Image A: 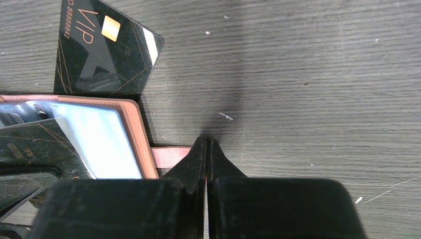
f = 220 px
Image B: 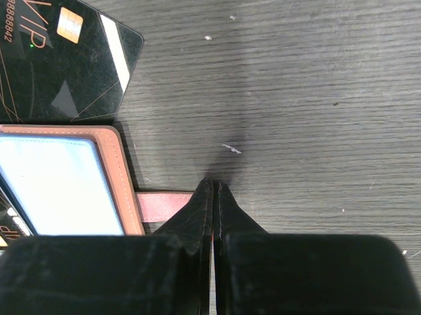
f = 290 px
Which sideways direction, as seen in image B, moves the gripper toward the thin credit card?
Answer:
left
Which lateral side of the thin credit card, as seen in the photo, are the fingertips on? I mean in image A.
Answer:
right
